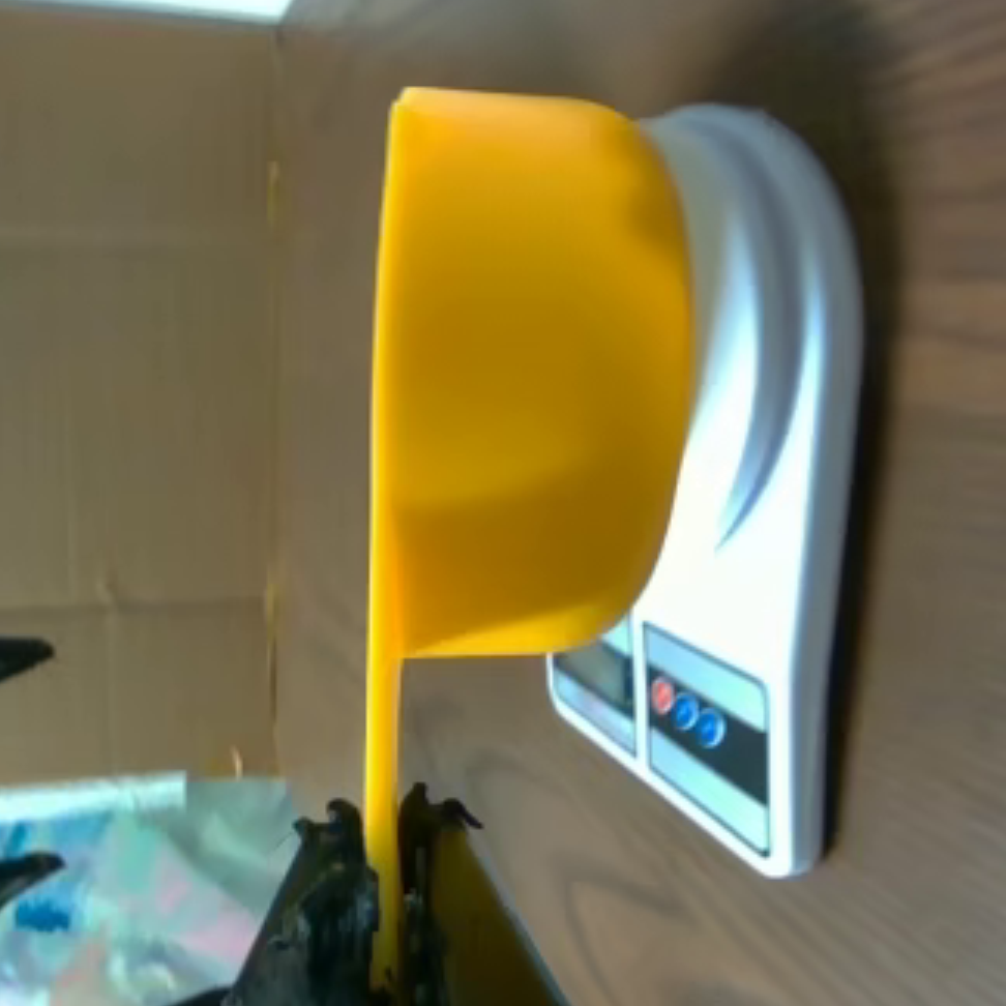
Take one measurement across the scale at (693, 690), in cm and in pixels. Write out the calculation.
Real size ≈ 21.6 cm
Edge pixels: (681, 813), (739, 110)
Apparent size = √((739 - 681)² + (813 - 110)²) = 705 px
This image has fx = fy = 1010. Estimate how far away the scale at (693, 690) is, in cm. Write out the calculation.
Depth = focal length × real size / apparent size = 1010 × 21.6 / 705 = 30.9 cm
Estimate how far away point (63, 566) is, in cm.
106.3
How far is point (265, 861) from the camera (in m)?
1.196
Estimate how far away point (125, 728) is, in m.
1.117
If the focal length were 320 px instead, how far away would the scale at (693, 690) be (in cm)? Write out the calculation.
Depth = focal length × real size / apparent size = 320 × 21.6 / 705 = 9.8 cm
